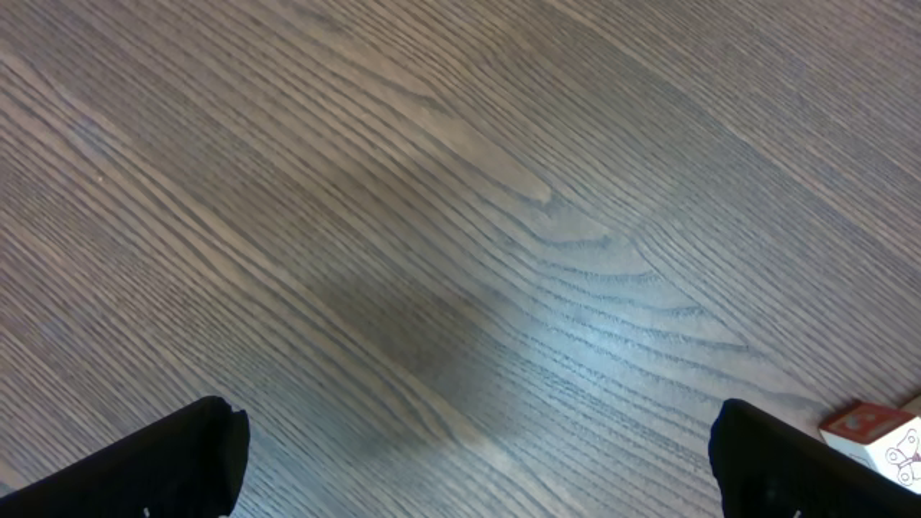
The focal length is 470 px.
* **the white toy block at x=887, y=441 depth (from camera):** 8.5 inches
